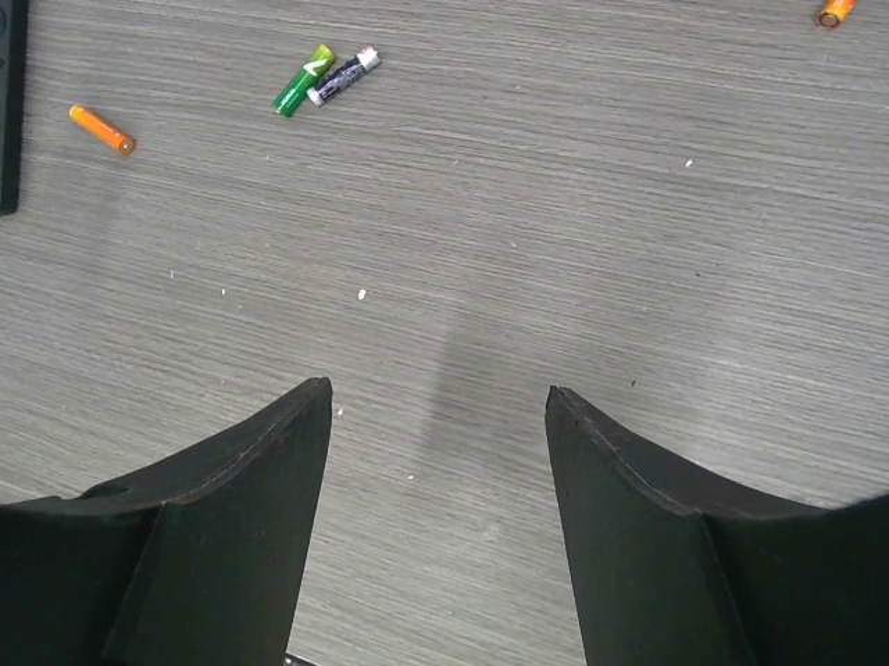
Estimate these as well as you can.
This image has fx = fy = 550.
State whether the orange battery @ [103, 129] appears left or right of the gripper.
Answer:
left
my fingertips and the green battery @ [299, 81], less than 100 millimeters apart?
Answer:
no
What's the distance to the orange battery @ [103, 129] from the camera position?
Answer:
311 millimeters
